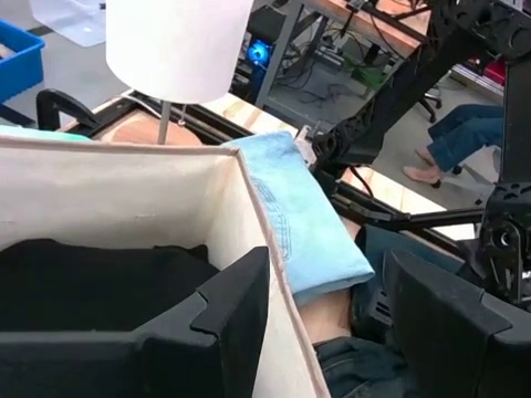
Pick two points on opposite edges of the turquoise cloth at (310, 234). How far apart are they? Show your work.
Real span ~ 26.4 cm
Endpoints: (265, 134), (336, 290)
Span in the image = sqrt((336 - 265)**2 + (290 - 134)**2) = 171 px
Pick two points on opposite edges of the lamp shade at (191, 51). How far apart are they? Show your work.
Real span ~ 15.5 cm
Endpoints: (106, 51), (239, 51)
Span in the image = 239 - 106 = 133 px
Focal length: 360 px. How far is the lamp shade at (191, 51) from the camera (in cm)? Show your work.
Distance from the camera = focal length * real span / span in the image = 360 * 15.5 / 133 = 42.0 cm
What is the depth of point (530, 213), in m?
0.322
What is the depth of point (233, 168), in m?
0.360
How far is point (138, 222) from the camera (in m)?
0.371
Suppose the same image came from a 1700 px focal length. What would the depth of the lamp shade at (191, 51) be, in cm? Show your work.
Distance from the camera = focal length * real span / span in the image = 1700 * 15.5 / 133 = 198.1 cm
